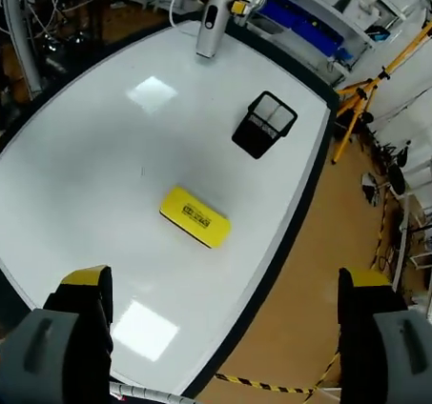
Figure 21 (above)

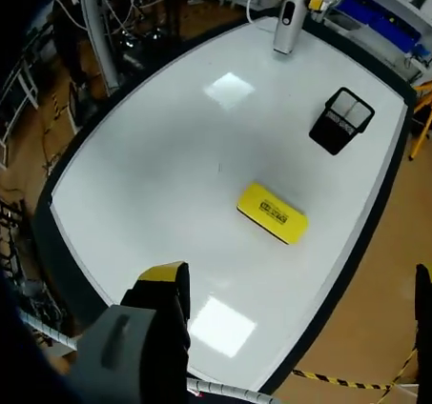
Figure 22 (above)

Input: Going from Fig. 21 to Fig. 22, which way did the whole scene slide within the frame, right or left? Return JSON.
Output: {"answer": "right"}
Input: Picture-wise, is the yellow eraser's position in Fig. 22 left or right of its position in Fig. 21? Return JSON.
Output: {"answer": "right"}
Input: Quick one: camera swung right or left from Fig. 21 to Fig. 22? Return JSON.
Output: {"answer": "left"}
